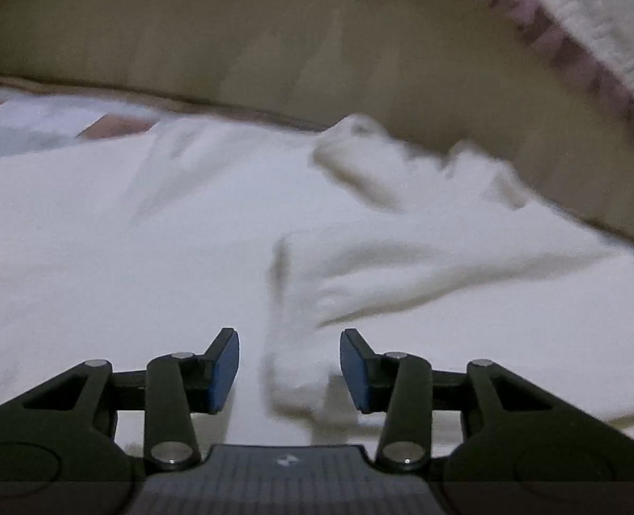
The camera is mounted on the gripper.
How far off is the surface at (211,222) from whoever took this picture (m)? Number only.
0.257
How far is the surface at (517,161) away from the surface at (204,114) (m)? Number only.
0.388
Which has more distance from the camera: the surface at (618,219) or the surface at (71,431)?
surface at (618,219)
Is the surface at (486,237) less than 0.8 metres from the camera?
Yes.
